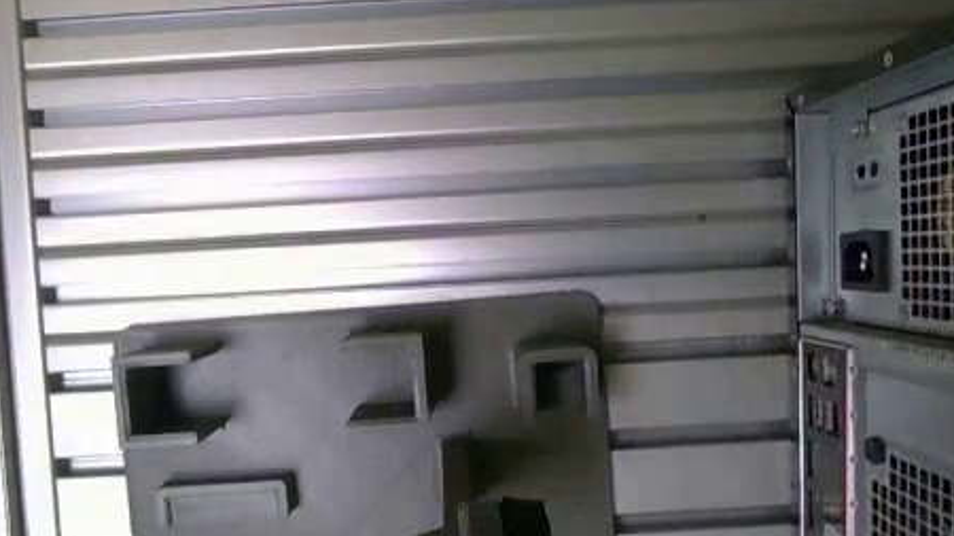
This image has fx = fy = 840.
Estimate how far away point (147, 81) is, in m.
0.374
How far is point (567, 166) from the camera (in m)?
0.372
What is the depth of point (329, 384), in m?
0.374
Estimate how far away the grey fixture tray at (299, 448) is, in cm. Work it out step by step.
Physical span ≈ 21.6 cm
Edge pixels: (131, 488), (608, 444)
Span in pixels = √((608 − 131)² + (488 − 444)²) = 479 px
Depth = focal length × physical span ÷ span in pixels = 840 × 21.6 ÷ 479 = 37.9 cm
